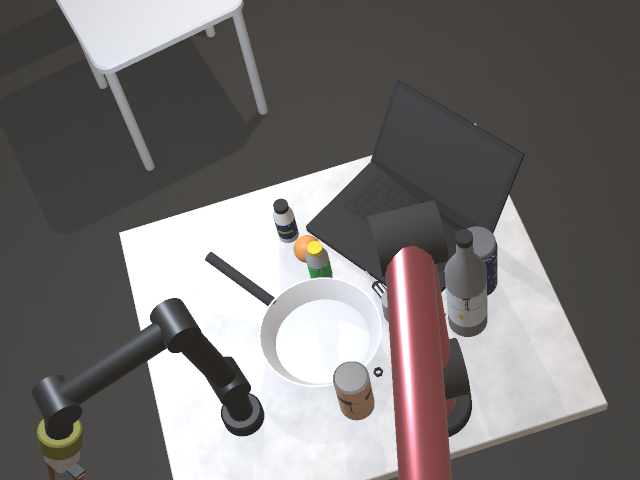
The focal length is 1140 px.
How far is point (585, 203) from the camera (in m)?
3.12
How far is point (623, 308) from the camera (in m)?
2.93
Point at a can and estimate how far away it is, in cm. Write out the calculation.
Location: (354, 390)
Edge pixels: (337, 394), (371, 386)
Span in pixels = sqrt((371 - 337)^2 + (394 - 386)^2) = 35 px
True span: about 6.3 cm
Depth = focal length * true span / span in pixels = 1140 * 6.3 / 35 = 205.2 cm
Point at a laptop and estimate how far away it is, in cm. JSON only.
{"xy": [421, 172], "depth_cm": 237.3}
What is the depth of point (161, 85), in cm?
355.8
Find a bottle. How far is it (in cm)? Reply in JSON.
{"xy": [318, 261], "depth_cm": 224.6}
